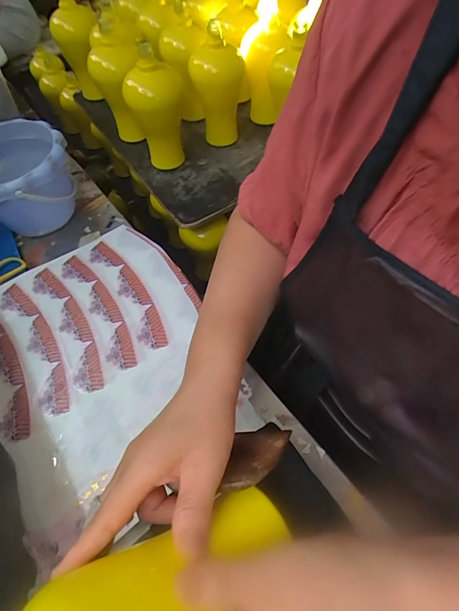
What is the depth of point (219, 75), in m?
0.660
